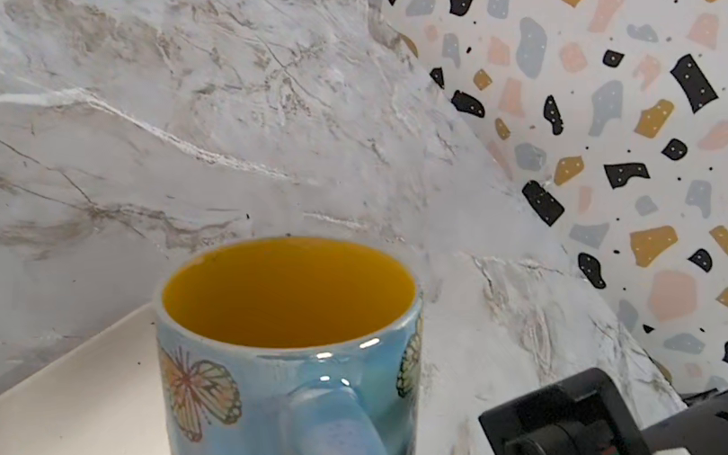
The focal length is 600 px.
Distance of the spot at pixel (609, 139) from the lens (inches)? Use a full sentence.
Looking through the camera, the spot at pixel (609, 139) is about 29.7 inches away.

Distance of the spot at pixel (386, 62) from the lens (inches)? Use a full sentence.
Looking through the camera, the spot at pixel (386, 62) is about 28.2 inches away.

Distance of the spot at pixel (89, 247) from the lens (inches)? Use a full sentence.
Looking through the camera, the spot at pixel (89, 247) is about 15.6 inches away.

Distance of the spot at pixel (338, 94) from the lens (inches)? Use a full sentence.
Looking through the camera, the spot at pixel (338, 94) is about 25.1 inches away.

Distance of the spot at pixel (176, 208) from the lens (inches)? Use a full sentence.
Looking through the camera, the spot at pixel (176, 208) is about 17.9 inches away.

